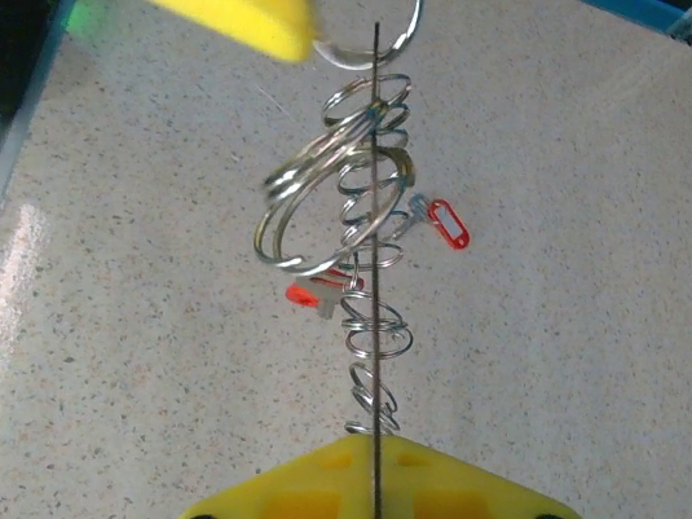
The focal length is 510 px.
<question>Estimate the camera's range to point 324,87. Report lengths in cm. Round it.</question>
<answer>45</answer>
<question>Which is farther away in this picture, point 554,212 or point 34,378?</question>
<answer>point 554,212</answer>
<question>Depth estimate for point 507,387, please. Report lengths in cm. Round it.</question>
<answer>40</answer>
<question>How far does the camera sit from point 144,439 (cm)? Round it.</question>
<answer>31</answer>
